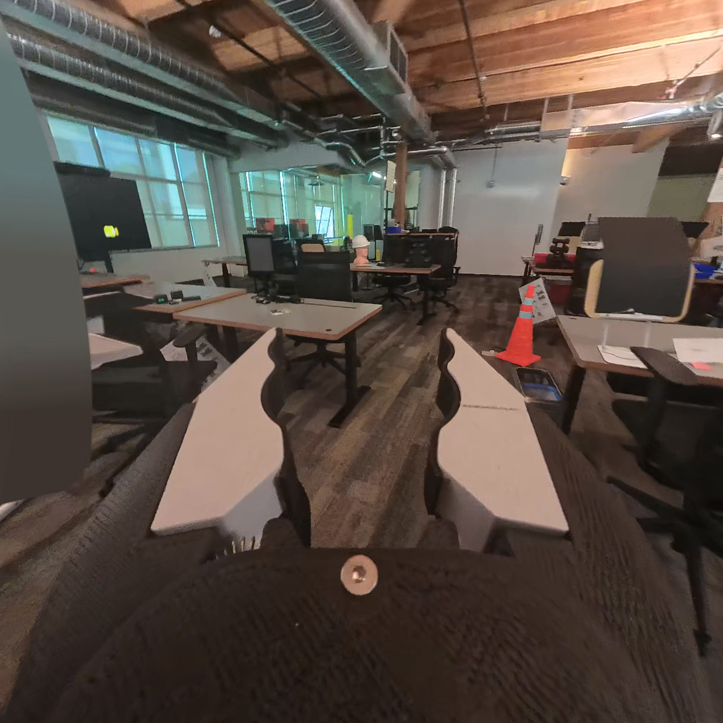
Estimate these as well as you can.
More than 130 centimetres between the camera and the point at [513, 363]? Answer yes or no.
Yes.
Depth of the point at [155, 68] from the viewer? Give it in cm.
About 342.9 centimetres.
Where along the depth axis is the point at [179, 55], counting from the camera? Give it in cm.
About 352.8 centimetres.
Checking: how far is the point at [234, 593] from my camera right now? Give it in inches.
About 1.9 inches.
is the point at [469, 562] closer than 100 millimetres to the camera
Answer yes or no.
Yes.
